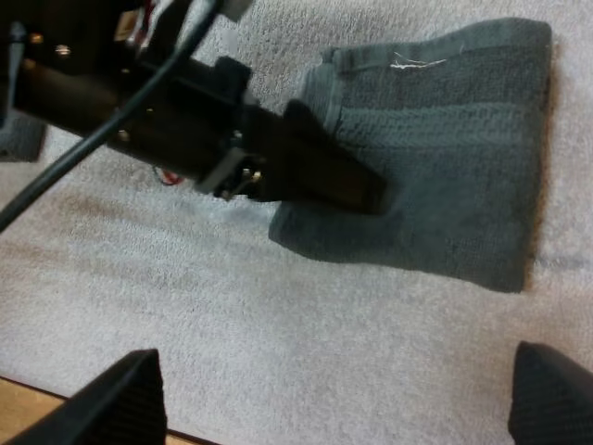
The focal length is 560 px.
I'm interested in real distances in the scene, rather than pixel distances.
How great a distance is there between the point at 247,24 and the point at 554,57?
20.9 cm

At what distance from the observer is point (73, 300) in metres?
0.462

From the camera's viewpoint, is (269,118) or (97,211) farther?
(97,211)

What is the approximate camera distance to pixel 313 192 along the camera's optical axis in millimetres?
311

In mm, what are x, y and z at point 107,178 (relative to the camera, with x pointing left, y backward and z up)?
(161, -465, 43)

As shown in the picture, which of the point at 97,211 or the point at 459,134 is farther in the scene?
the point at 97,211

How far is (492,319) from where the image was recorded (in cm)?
31.7

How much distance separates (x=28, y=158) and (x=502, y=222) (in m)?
0.404

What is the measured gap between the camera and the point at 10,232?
0.509m

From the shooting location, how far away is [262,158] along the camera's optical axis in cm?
27.6

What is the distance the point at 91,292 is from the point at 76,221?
64 mm

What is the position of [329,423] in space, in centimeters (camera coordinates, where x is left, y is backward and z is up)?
(-1.6, -35.3, -12.0)

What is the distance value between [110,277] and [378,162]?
23.5 centimetres

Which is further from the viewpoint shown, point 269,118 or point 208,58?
point 208,58

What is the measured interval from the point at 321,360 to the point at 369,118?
155mm

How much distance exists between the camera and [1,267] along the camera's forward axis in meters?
0.507

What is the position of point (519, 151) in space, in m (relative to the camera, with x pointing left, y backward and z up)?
(-0.120, -0.315, 0.044)

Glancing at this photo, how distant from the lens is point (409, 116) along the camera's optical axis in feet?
1.121

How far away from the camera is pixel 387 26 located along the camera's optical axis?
0.356 metres

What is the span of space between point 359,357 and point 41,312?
28.4 centimetres

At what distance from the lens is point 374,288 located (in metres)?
0.349
